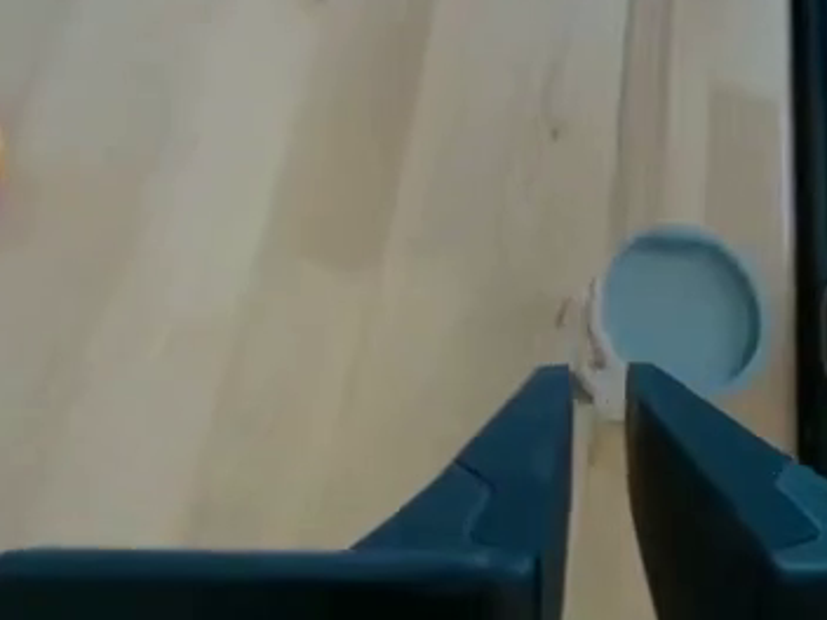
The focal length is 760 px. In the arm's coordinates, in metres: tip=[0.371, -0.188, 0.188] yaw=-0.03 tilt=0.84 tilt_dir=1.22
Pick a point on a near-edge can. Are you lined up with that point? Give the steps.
Near-edge can: at (680, 301)
Where the gripper would land if lowered straight down: (376, 530)
Offset right in the picture ≈ 0.093 m
Offset up in the picture ≈ 0.075 m
Picture right, in the arm's axes = (cos(yaw), sin(yaw)) = (cos(-0.03), sin(-0.03)) = (1.000, -0.030)
Picture up, in the arm's axes = (-sin(yaw), cos(yaw)) = (0.030, 1.000)
Move = offset right × picture right + offset up × picture up = 0.093 × (1.000, -0.030) + 0.075 × (0.030, 1.000) = (0.095, 0.072) m
New position = tip + move = (0.371, -0.188) + (0.095, 0.072) = (0.466, -0.116) m
Length of the move = √(0.095² + 0.072²) = 0.119 m
Lined up (within 0.02 m)? 0.119 ≥ 0.02, so no
